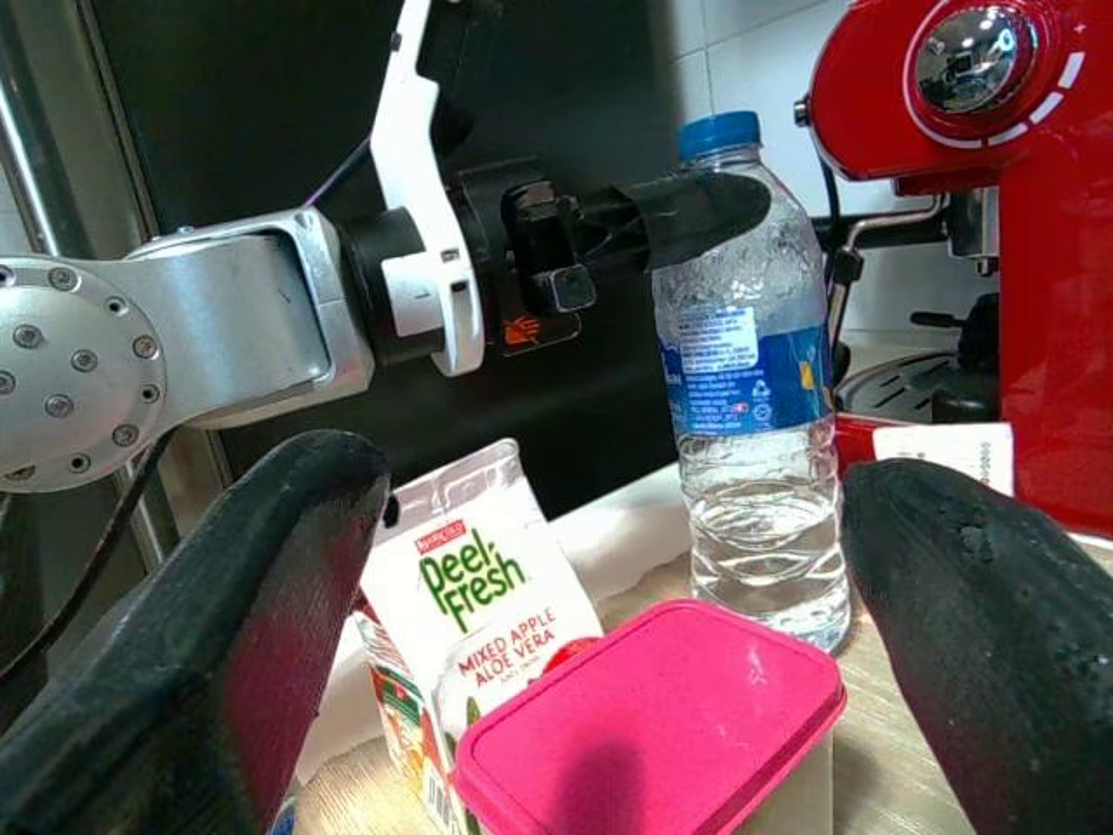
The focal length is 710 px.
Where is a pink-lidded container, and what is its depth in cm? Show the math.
Pixel: (654, 721)
Edge pixels: (482, 716), (839, 716)
Size in the image = 839 − 482 = 357 px
True size ≈ 9.6 cm
Depth = focal length × true size ÷ size in the image = 710 × 9.6 ÷ 357 = 19.1 cm
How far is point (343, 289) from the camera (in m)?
0.201
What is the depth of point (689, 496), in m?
0.283
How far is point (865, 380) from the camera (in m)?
0.535
